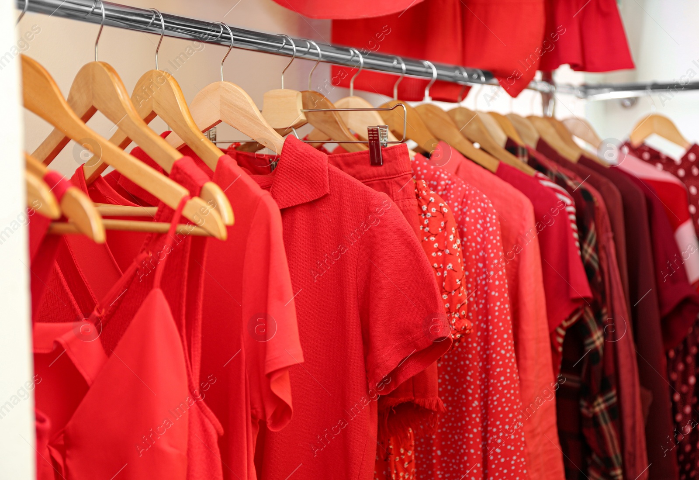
the red collar at pixel x=289, y=172 z-depth	95.8 centimetres
the wooden hanger shoulder at pixel x=111, y=153 z-depth	74.2 centimetres
the wooden hanger at pixel x=178, y=119 z-depth	86.4 centimetres
the red cotton shirt at pixel x=551, y=246 z-depth	117.3 centimetres
the short sleeve at pixel x=268, y=315 z-depth	78.8 centimetres
